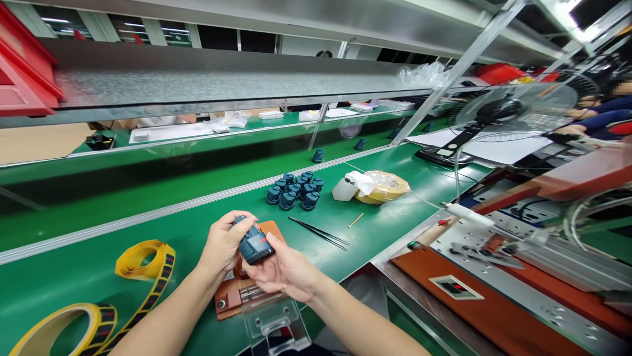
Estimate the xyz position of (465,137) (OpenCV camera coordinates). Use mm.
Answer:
(642, -249, 967)

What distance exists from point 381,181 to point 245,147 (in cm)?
110.9

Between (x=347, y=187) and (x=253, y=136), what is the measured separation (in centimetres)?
103.6

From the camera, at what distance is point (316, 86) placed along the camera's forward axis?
0.532 meters

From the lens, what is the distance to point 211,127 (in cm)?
92.6

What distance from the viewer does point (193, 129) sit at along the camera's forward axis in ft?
3.051

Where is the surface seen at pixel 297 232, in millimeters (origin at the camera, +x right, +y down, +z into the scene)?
(-53, 199, 444)

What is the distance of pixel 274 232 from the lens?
414 mm

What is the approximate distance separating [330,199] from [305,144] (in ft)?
5.633

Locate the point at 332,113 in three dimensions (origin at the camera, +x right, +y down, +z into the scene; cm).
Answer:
(14.1, -80.0, 157.3)

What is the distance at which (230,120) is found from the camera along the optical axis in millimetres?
1036

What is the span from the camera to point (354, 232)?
0.515 metres

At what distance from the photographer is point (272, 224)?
434mm

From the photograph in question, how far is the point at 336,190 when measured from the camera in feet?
1.940

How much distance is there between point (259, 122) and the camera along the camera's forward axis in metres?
1.275

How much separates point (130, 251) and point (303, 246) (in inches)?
15.63

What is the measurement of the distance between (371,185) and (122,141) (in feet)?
4.198
